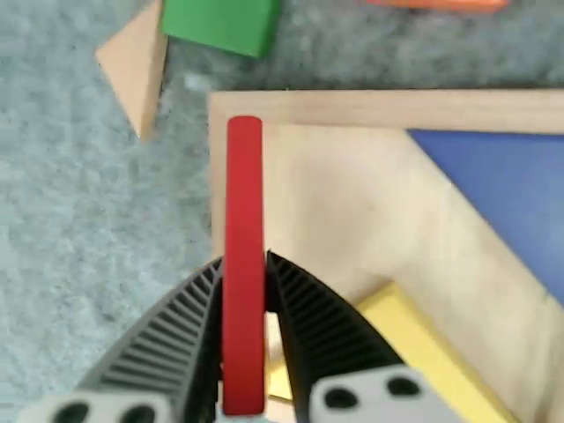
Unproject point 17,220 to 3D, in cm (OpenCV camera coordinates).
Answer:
(-11.4, 0.5, 17.9)

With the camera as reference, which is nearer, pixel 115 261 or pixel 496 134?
pixel 496 134

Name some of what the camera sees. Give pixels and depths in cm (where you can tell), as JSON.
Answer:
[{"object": "tray", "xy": [352, 107], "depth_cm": 11.3}, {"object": "tan triangle", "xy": [137, 66]}, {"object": "carpet", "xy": [80, 229], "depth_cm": 16.9}]

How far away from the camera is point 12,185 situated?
0.173 m

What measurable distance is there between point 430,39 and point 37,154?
0.152m

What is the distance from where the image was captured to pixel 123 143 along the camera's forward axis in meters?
0.151

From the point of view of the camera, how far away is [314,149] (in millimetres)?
126

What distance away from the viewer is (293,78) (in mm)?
125

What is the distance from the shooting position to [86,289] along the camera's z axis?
7.05 inches

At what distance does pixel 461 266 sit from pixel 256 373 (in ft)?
0.244

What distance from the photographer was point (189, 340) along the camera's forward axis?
88mm

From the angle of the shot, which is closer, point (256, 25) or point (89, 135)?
point (256, 25)

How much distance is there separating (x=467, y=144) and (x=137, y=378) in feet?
0.315

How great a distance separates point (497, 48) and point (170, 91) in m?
0.103

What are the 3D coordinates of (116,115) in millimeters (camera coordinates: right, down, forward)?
(-58, -35, 149)

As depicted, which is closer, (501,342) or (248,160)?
(248,160)

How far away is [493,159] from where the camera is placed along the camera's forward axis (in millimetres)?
105

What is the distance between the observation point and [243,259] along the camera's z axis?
90mm
